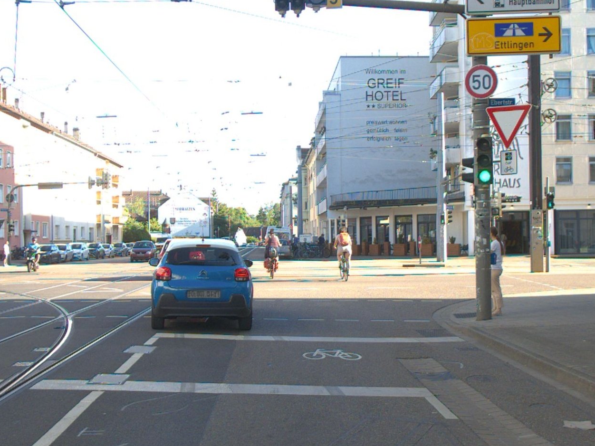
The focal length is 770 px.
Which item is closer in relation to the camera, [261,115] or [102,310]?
[102,310]

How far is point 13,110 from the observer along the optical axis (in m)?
67.2

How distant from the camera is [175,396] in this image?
757cm

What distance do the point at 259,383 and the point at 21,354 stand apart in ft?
12.3

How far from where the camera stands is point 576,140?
52960mm

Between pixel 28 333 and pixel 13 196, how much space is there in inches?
2224

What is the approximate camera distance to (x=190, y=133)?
3185cm

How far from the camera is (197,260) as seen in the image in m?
12.3

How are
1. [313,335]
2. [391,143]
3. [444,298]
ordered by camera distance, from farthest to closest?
[391,143] → [444,298] → [313,335]

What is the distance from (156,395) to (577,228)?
166 ft

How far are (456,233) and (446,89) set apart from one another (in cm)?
1045

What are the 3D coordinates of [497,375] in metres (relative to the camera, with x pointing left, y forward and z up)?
(-2.34, 8.94, -1.70)

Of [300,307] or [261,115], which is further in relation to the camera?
[261,115]

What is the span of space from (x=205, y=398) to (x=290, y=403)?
2.75 feet

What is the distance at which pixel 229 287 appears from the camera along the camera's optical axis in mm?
12278

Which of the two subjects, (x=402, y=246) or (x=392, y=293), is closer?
(x=392, y=293)

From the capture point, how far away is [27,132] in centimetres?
6967

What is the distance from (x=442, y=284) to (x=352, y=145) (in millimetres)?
41392

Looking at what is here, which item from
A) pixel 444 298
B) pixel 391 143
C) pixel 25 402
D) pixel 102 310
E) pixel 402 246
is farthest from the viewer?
pixel 391 143

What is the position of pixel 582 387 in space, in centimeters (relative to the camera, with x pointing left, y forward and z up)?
(-297, 799, -164)

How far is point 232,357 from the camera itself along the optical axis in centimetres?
1013

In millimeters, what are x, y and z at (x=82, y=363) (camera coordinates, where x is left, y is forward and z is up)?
(2661, 9450, -1652)

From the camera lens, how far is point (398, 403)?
24.6 feet
